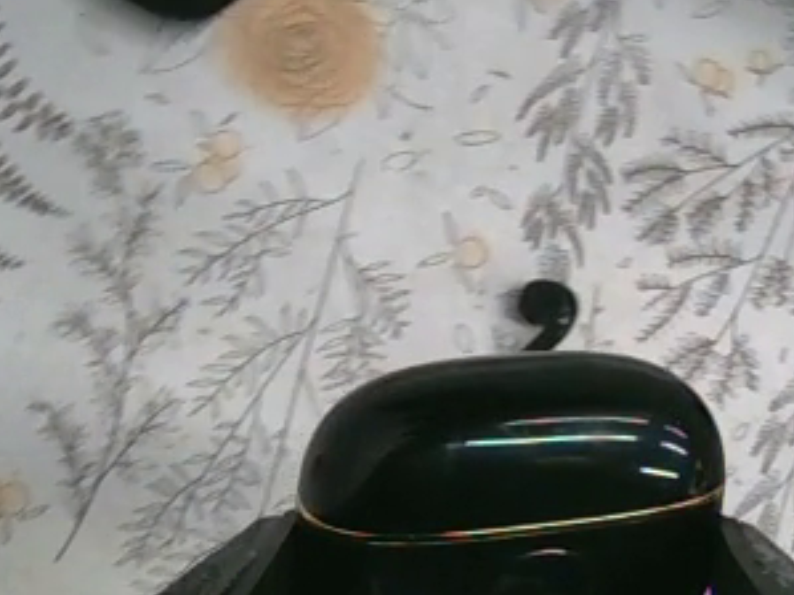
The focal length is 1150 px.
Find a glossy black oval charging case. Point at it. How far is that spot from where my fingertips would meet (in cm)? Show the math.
Where the fingertips would meet: pixel (503, 549), depth ≈ 14.9 cm
Glossy black oval charging case: pixel (511, 487), depth ≈ 12.9 cm
Forward = object depth - fingertip depth = 12.9 - 14.9 = -2.0 cm
Right of the fingertips ≈ 0.1 cm
Down from the fingertips ≈ -0.9 cm
Straight-line distance = √(forward² + right² + down²) = √((-2.0)² + 0.1² + (-0.9)²) = 2.2 cm
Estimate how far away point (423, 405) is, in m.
0.131
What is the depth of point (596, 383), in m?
0.138
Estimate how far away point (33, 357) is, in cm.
30.3
